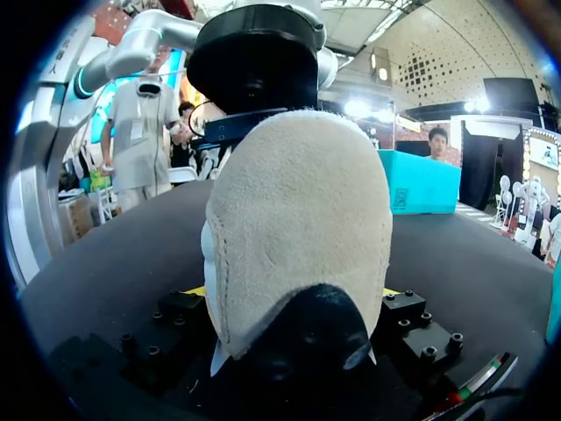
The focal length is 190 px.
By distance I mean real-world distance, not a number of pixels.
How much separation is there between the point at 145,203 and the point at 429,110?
768.4cm

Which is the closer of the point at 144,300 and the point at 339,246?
the point at 339,246

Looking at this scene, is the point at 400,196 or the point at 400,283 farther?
the point at 400,196

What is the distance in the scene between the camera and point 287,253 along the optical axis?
53mm

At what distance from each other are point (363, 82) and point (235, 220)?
22.815 ft

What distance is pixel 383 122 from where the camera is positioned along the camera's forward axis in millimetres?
5001

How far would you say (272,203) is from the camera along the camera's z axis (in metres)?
0.053

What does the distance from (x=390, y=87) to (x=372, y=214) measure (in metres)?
7.273

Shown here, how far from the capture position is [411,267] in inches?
7.04

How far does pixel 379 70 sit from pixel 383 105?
145.6cm

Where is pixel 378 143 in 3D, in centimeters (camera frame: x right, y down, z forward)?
(214.2, -181.2, 402.5)

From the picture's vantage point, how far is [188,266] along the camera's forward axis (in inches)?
6.82

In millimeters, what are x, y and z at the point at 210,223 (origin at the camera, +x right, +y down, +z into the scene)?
(-26, 2, 55)

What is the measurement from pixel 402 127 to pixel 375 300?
6.678 metres

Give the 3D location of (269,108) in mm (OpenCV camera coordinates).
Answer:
(-17, -77, 116)

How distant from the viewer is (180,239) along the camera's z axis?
0.230m

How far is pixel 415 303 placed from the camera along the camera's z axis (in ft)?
0.213

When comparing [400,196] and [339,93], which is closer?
[400,196]

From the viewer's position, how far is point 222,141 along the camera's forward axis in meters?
0.120

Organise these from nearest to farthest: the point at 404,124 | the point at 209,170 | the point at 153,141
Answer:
the point at 153,141 < the point at 209,170 < the point at 404,124

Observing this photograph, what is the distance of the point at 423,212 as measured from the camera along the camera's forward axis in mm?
384

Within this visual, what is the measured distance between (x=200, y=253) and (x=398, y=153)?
39.9cm

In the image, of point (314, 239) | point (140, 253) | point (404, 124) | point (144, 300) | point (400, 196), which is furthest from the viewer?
point (404, 124)
